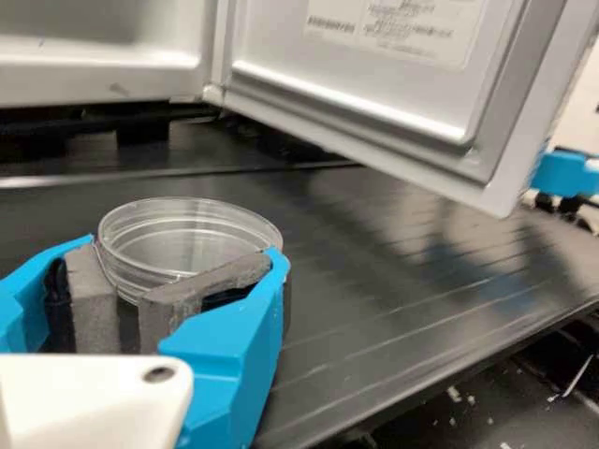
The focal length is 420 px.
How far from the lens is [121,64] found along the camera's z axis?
374mm

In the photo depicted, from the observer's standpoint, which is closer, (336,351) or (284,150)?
(336,351)

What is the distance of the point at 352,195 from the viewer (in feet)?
1.223

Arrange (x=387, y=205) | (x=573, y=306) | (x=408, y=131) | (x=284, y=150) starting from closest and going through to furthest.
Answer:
(x=573, y=306) < (x=408, y=131) < (x=387, y=205) < (x=284, y=150)

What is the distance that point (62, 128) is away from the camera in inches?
13.22

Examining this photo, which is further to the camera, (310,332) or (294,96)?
(294,96)

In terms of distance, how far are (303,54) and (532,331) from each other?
27.4cm

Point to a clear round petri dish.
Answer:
(185, 238)

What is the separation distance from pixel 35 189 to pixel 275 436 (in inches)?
9.36

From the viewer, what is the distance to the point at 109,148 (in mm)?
379

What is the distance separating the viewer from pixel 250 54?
1.355 feet

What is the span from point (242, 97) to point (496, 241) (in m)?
0.274

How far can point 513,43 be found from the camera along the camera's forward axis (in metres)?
0.247

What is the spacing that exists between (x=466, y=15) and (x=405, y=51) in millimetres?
45

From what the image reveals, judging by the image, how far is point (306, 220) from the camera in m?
0.314

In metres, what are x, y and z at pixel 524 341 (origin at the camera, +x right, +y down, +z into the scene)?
(0.123, 0.065, 0.229)

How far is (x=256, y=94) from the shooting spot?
0.414 m

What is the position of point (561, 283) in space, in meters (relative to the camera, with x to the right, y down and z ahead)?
(0.180, 0.043, 0.289)
